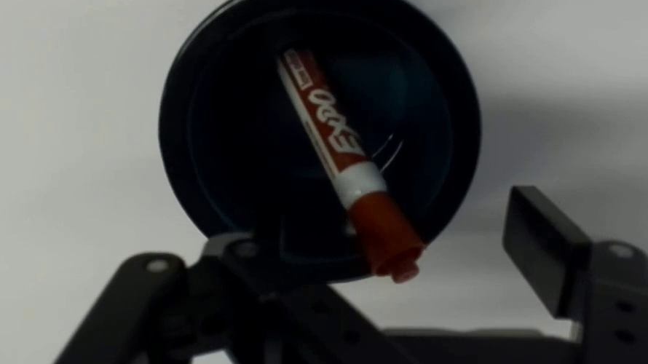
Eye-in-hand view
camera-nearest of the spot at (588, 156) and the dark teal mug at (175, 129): dark teal mug at (175, 129)
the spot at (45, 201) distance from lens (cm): 27.6
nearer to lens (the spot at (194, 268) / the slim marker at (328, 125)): spot at (194, 268)
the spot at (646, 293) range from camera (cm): 10.3
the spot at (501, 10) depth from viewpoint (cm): 24.5
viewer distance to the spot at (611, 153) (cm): 27.0
